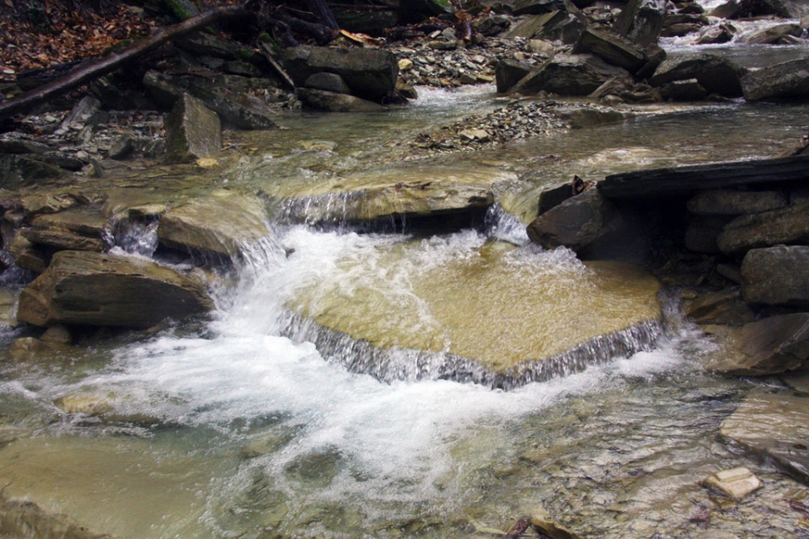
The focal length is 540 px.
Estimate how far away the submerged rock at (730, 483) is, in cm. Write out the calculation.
Endpoints: (705, 482), (761, 482)
Real span ≈ 27.1 cm
Span in the image = 761 − 705 = 56 px
Distance from the camera = focal length × real span ÷ span in the image = 540 × 27.1 ÷ 56 = 261.3 cm
